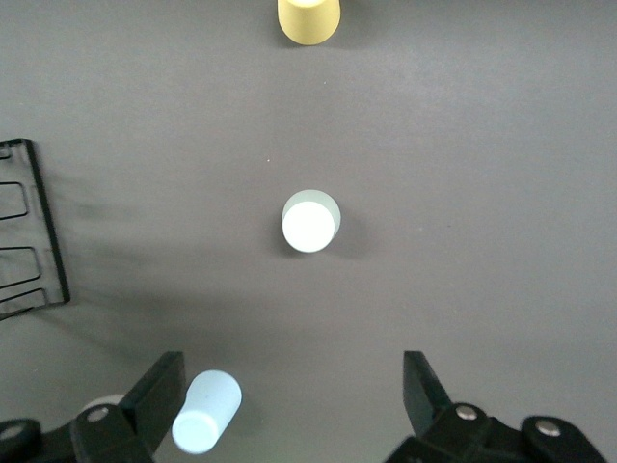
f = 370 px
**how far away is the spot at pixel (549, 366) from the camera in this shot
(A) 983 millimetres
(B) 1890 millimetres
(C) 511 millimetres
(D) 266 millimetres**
C

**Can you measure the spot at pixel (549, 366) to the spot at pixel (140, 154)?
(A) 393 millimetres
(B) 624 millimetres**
B

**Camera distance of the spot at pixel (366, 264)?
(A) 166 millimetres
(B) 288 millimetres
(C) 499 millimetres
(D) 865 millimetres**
C

